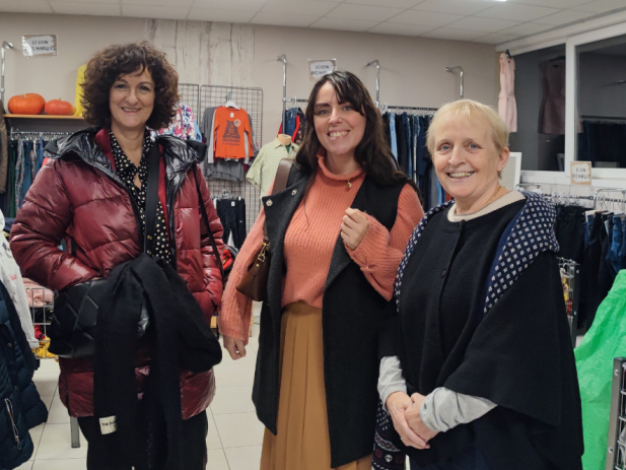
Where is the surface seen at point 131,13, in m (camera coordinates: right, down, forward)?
(-1.75, -2.13, 5.97)

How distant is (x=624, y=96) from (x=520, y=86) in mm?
1567

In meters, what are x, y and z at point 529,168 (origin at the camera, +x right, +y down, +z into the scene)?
(2.44, -0.76, 6.91)

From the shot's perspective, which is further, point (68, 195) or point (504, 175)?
point (504, 175)

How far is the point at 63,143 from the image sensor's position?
168cm

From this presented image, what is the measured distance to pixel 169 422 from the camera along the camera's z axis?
166 cm

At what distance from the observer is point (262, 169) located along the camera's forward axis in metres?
5.94

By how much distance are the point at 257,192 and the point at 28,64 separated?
253 centimetres

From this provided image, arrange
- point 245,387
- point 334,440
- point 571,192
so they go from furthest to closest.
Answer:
1. point 571,192
2. point 245,387
3. point 334,440

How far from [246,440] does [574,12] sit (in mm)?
4733

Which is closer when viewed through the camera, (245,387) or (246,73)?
(245,387)

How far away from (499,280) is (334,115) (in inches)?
27.6

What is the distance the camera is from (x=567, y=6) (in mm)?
5352

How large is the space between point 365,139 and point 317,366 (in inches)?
25.8

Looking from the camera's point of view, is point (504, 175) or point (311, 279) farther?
point (504, 175)

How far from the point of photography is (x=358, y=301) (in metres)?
1.66

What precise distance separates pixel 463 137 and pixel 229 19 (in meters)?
5.28

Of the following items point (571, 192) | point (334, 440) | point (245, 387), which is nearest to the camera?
point (334, 440)

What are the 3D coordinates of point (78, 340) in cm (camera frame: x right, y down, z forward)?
(-61, 28, 162)

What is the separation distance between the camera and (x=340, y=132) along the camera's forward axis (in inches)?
67.8

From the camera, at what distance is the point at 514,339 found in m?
1.24

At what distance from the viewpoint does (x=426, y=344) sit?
1372 millimetres

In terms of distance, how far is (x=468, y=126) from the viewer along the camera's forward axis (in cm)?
142
